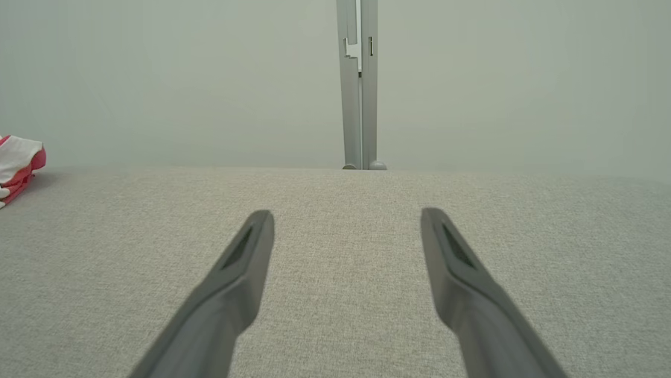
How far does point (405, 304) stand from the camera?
25.9 centimetres

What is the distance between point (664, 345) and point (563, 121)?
21.80 inches

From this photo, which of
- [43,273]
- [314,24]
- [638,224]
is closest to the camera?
[43,273]

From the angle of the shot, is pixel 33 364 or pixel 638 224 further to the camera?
pixel 638 224

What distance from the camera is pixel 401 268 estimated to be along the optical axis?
11.50 inches

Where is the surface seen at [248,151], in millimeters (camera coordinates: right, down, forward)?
(-190, -80, 797)

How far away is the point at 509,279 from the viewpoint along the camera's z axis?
0.278 meters

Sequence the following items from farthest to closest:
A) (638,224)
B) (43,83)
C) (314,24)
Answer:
(43,83)
(314,24)
(638,224)

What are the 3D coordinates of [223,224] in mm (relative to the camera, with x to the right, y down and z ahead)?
(-110, 35, 358)

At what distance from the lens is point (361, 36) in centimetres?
67.9

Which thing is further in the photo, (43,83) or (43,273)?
(43,83)

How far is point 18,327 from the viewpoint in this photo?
255mm

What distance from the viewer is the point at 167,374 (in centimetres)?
6.2

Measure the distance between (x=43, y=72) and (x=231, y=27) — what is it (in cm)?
45.8

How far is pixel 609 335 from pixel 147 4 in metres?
0.843

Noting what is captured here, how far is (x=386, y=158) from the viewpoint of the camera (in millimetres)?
768

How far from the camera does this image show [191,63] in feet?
2.412

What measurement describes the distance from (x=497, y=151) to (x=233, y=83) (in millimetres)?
544

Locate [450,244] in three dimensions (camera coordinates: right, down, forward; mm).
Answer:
(30, 15, 96)

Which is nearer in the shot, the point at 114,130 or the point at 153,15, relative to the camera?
the point at 153,15

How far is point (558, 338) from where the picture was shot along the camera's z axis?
0.232 m

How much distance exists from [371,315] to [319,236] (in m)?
0.100

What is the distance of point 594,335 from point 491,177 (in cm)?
23.4
